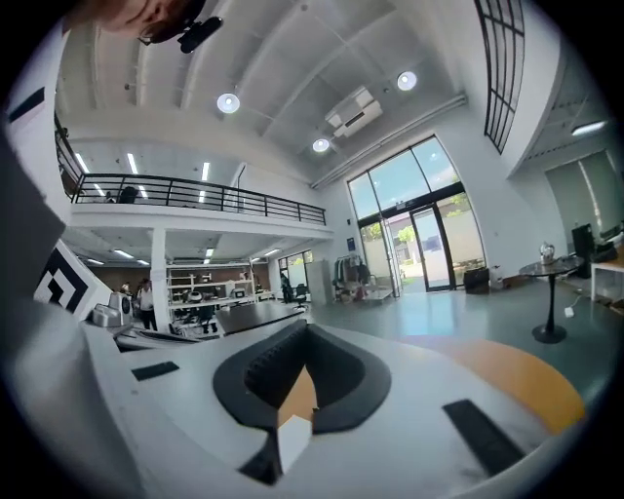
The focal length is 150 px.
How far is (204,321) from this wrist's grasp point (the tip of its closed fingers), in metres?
3.172

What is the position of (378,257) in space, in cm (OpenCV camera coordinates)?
(197.3, 25.2, 391.5)

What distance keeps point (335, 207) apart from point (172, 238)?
5019 mm

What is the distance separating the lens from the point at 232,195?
3.095 metres

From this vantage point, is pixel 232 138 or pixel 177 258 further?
pixel 177 258

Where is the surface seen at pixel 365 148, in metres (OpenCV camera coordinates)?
(1.533, -2.734, 3.414)

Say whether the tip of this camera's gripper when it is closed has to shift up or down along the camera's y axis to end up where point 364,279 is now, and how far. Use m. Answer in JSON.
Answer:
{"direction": "down", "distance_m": 0.766}

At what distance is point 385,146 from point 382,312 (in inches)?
165.73

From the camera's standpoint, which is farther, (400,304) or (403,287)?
(403,287)

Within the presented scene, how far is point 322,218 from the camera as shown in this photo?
503.7 centimetres

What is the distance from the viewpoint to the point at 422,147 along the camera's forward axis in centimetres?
280.0

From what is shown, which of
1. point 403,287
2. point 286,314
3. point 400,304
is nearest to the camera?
point 286,314

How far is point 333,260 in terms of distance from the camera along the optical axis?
4.840 m

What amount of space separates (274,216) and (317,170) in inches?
105.66

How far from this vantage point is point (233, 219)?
278.2 centimetres

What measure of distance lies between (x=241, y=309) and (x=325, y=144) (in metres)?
4.061

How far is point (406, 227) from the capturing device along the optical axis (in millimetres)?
3387

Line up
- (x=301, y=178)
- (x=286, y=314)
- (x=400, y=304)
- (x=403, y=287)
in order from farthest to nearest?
(x=301, y=178) > (x=403, y=287) > (x=400, y=304) > (x=286, y=314)

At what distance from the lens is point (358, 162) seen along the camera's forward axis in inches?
157.15

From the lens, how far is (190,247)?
4080 millimetres

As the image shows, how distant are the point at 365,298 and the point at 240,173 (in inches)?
201.82

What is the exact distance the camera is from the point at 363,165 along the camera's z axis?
3.903 m

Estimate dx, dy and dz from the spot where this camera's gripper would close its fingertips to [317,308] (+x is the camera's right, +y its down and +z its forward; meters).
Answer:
(0.246, 1.616, 3.834)

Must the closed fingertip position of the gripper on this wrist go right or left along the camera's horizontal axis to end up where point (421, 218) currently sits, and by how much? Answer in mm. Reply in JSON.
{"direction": "right", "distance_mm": 2785}

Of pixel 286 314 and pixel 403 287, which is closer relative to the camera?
pixel 286 314

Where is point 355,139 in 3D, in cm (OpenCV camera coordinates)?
(141.3, -331.3, 376.1)

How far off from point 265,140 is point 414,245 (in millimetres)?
5138
